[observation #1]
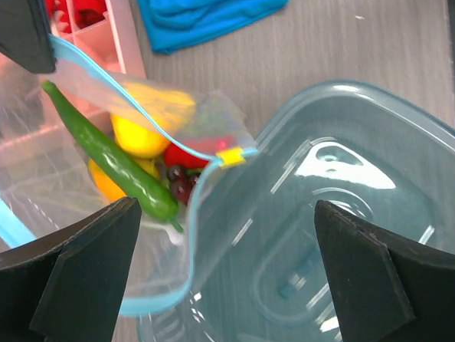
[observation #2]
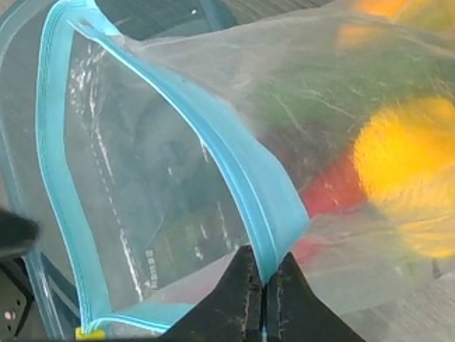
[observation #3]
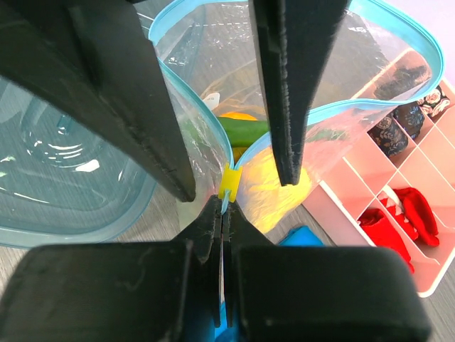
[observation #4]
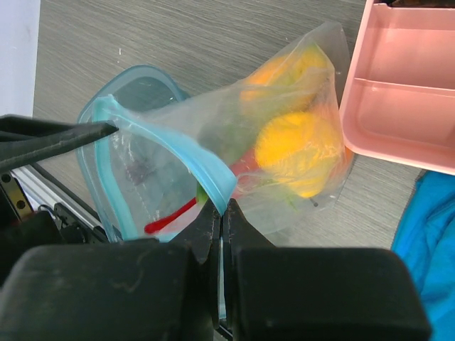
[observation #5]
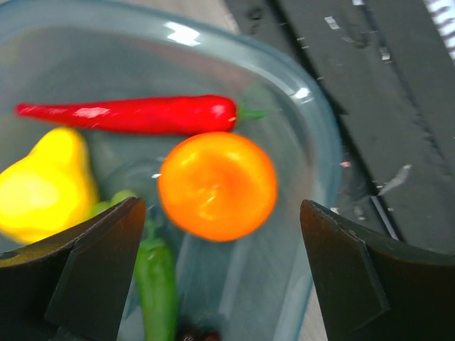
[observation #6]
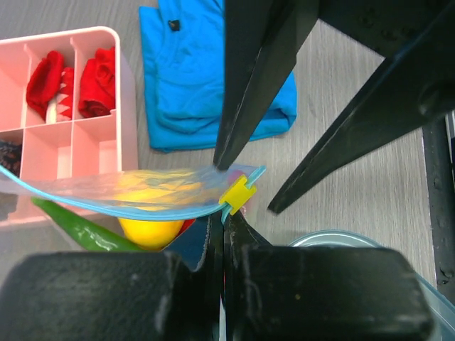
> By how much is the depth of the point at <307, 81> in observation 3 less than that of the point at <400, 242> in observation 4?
24.3 centimeters
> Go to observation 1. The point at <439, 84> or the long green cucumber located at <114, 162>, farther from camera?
the point at <439, 84>
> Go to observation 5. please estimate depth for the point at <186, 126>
21.5 centimeters
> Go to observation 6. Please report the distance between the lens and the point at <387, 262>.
3.4 centimeters
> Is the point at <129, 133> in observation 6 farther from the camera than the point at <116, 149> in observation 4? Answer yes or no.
yes
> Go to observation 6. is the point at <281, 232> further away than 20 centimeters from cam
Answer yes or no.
yes
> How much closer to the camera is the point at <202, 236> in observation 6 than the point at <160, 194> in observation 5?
10.2 centimeters
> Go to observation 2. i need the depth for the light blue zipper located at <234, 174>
13.4 centimeters
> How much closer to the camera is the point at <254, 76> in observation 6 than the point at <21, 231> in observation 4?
9.0 centimeters
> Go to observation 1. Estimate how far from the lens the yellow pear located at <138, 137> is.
28.5 centimeters
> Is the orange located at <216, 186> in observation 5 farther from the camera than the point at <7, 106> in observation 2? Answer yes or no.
no
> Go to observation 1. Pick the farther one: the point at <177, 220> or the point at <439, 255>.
the point at <177, 220>
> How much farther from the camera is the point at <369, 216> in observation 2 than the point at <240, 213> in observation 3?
11.9 centimeters
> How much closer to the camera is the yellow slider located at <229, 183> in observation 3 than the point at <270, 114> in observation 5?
11.2 centimeters
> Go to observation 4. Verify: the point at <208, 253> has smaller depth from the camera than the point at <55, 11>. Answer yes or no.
yes
